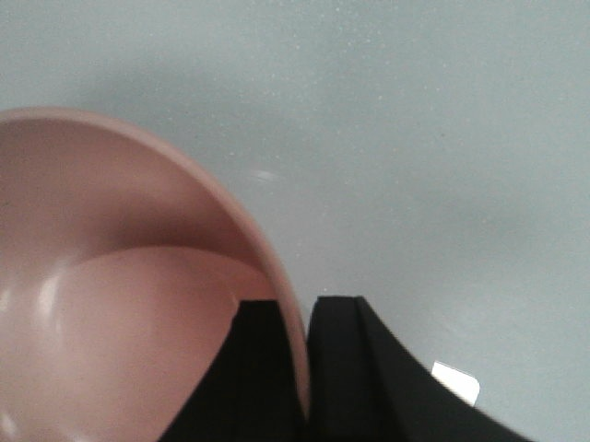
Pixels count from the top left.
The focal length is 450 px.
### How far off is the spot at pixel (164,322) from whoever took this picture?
Estimated at 0.164m.

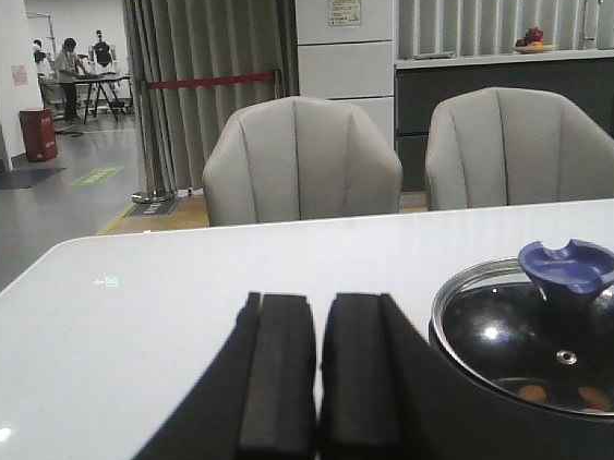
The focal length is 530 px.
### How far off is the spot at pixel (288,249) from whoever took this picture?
Estimated at 0.780m.

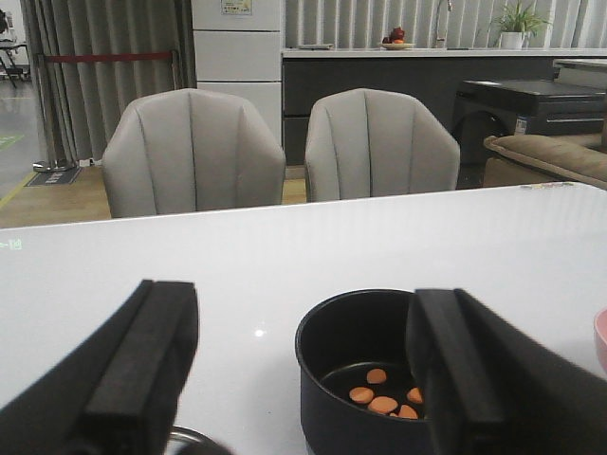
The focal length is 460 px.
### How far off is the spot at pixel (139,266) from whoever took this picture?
Estimated at 0.686m.

